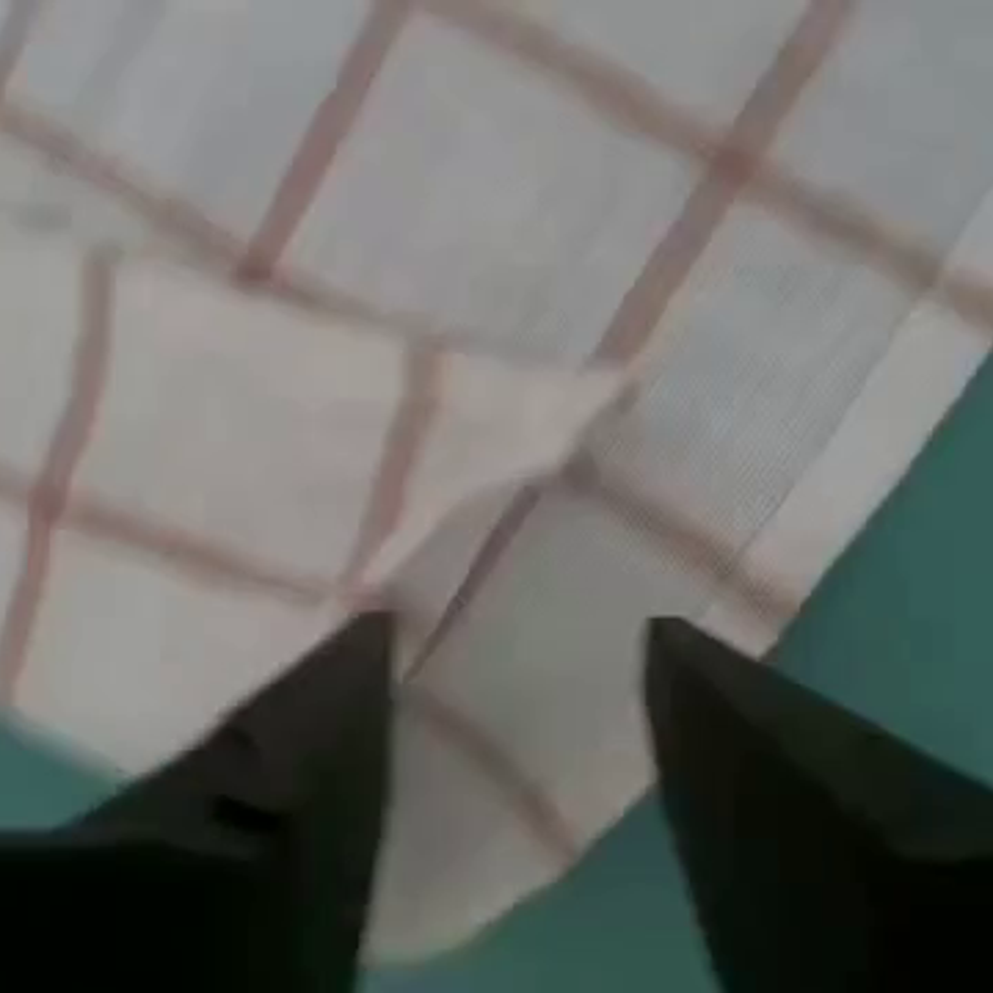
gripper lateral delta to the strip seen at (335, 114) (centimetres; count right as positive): -2.8
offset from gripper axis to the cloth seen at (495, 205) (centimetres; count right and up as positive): (-0.1, +4.9)
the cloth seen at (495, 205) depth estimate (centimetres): 14.8
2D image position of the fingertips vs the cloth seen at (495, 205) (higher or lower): lower
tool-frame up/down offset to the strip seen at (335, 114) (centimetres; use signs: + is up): +6.4
